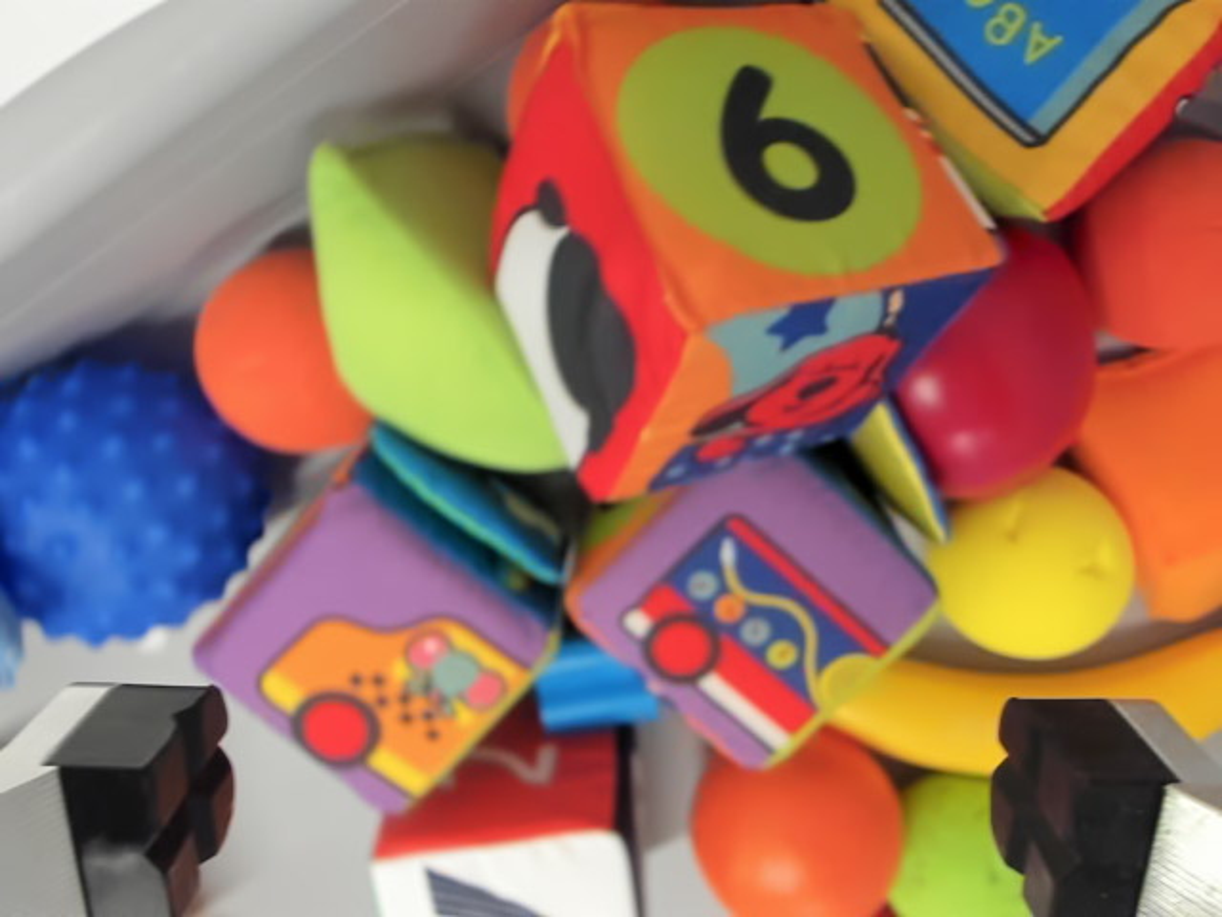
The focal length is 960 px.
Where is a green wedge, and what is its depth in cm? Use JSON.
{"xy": [411, 297], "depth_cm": 24.2}
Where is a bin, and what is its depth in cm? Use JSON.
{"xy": [172, 115], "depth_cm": 20.0}
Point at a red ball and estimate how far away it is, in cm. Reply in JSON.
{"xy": [1003, 373], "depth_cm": 26.1}
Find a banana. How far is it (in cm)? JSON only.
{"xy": [955, 713], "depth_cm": 34.0}
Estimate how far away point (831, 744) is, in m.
0.34
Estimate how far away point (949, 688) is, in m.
0.34
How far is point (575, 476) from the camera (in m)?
0.33
